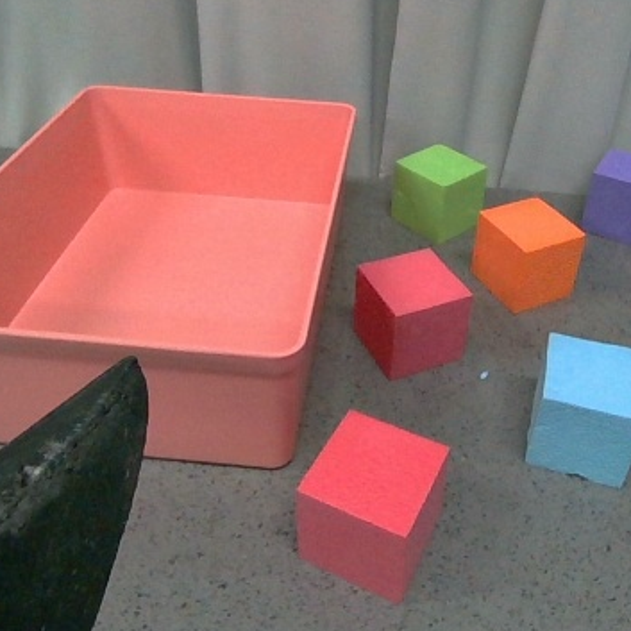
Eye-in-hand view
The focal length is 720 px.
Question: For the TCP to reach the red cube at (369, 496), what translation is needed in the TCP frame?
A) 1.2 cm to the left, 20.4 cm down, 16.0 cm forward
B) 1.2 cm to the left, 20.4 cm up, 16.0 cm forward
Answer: A

